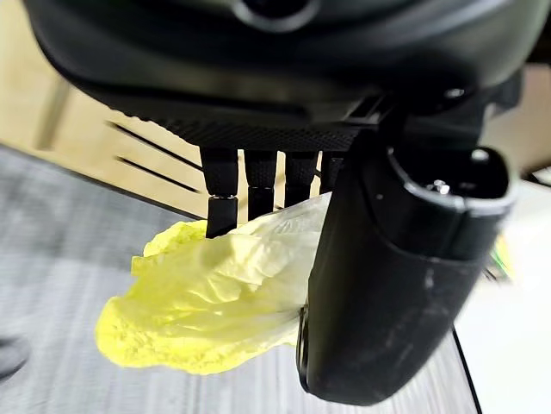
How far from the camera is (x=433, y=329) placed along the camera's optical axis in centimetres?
6.1

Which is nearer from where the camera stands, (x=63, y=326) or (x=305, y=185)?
(x=305, y=185)

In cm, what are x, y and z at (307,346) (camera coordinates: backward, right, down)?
(-9.0, 0.6, 4.5)

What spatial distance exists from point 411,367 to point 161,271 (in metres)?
0.12

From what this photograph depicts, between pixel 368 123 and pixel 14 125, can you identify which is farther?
pixel 14 125

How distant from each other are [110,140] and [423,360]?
2.090 ft

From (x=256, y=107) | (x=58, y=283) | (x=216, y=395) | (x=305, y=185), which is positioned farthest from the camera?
(x=216, y=395)

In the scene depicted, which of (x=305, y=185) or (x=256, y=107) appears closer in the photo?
(x=256, y=107)

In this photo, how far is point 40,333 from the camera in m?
0.52

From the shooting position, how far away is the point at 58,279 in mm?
576

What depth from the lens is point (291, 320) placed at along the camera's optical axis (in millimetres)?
122

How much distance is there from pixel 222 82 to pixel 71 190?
81.5 centimetres

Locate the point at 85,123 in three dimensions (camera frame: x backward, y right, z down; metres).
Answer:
(-0.493, -0.384, -0.173)

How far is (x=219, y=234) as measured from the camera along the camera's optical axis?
149 millimetres

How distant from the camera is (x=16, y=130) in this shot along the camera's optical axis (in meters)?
0.50

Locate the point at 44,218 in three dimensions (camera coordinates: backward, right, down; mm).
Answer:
(-601, -566, 6)

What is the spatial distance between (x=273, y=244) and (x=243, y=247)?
0.02m

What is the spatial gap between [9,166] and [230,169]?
29.96 inches

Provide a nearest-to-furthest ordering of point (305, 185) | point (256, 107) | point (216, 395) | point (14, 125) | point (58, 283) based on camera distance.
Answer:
point (256, 107) < point (305, 185) < point (14, 125) < point (58, 283) < point (216, 395)

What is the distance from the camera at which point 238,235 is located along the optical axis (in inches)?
5.23

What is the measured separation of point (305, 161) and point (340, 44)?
0.09 meters

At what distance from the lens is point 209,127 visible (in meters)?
0.08

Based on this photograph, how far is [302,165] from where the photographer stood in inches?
5.35
